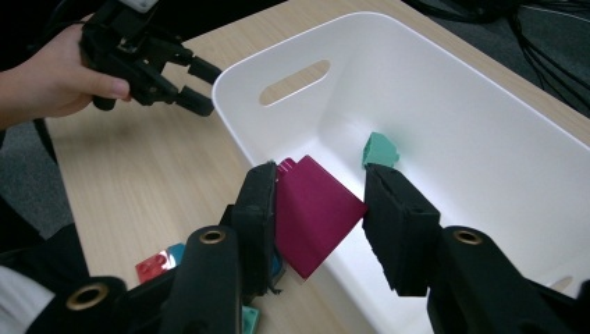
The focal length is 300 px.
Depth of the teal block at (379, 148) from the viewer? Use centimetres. 32.9 centimetres
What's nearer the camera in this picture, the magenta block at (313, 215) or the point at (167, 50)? The magenta block at (313, 215)
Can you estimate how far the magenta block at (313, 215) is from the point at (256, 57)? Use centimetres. 18.7 centimetres
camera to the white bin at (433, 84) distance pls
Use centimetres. 26.8 centimetres
